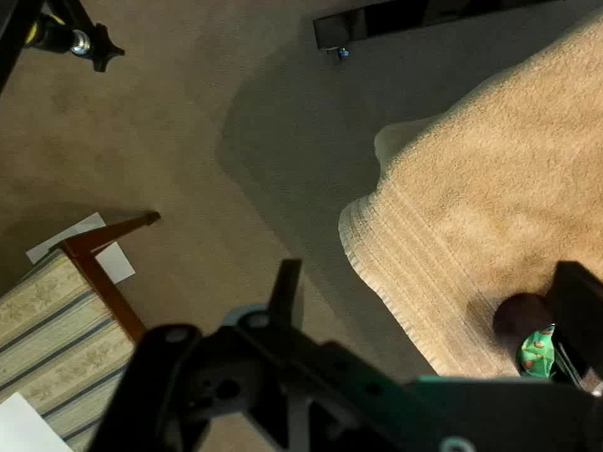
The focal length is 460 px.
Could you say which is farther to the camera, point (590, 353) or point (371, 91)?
point (371, 91)

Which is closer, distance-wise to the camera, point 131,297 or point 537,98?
point 537,98

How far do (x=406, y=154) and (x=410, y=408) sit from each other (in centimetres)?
49.6

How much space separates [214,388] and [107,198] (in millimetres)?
1451

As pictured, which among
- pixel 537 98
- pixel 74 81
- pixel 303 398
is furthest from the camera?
pixel 74 81

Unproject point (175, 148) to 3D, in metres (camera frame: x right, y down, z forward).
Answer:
(-0.365, -0.227, 1.383)

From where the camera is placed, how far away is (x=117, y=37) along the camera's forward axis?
1.333 m

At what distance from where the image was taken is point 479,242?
553 millimetres

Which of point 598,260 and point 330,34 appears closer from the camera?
point 598,260

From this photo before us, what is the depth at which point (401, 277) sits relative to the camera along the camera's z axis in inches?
22.68

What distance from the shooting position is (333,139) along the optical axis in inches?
51.50

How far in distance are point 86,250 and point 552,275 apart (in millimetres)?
959

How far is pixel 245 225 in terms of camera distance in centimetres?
140.2

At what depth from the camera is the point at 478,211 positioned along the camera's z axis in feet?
1.787

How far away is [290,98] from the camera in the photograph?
1.304 metres

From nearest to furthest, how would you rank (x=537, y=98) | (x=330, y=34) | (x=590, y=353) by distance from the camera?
(x=590, y=353), (x=537, y=98), (x=330, y=34)

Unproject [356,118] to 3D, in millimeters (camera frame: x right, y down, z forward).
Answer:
(155, -301, 1286)

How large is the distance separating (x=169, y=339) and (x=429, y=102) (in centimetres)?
125.6

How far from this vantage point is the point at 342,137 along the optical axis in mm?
1303

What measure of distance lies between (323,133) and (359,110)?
4.67 inches

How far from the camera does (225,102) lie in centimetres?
133.2

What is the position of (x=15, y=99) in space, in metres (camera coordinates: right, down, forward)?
(-0.827, -0.368, 1.413)

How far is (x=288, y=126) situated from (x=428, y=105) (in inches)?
15.58
